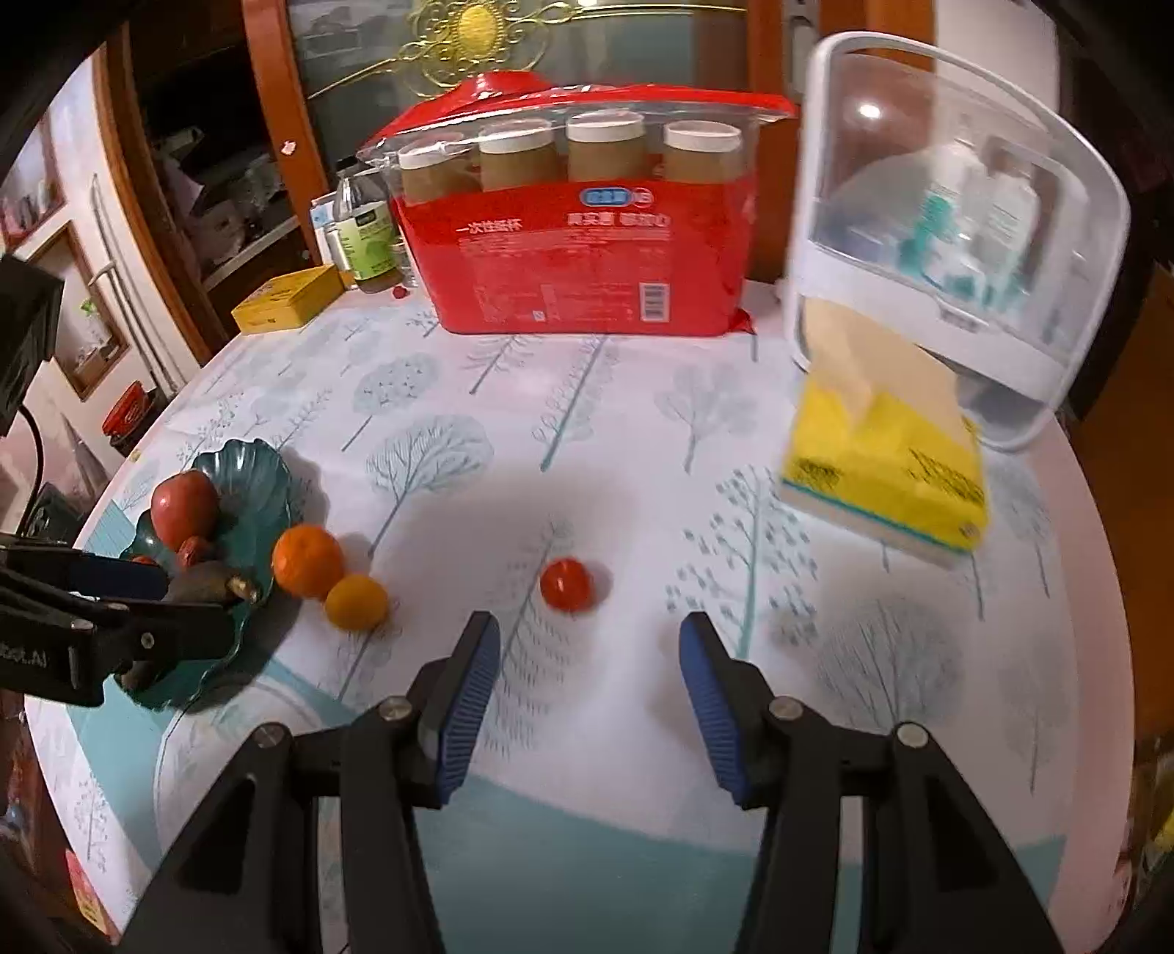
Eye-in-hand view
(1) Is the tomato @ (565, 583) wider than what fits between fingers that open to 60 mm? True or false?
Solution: False.
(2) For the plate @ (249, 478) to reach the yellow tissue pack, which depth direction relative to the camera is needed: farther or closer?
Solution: Closer.
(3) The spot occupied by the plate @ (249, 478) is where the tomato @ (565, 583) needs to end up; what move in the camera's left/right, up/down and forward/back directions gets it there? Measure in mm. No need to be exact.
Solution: Left 271 mm, then up 60 mm, then forward 79 mm.
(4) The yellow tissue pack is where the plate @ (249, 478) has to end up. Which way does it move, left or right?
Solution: Right.
